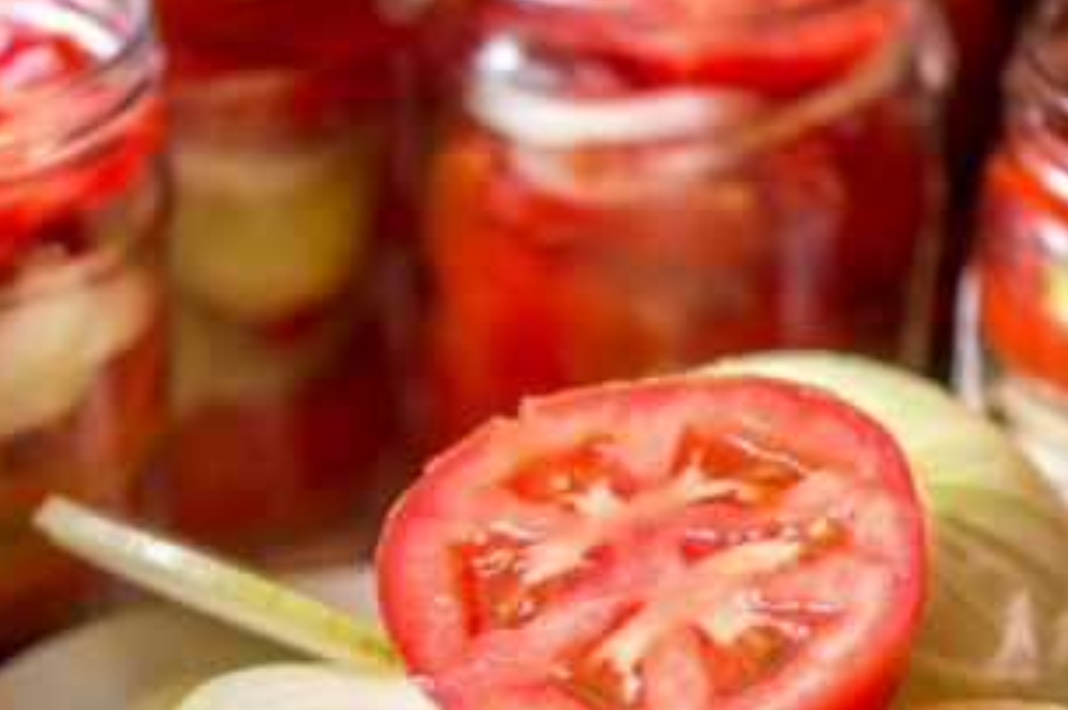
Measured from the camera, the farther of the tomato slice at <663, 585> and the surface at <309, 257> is the surface at <309, 257>.
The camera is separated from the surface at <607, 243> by 815 millimetres.
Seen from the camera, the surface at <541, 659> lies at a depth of 682 millimetres.
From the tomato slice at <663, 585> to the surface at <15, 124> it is 136 millimetres.
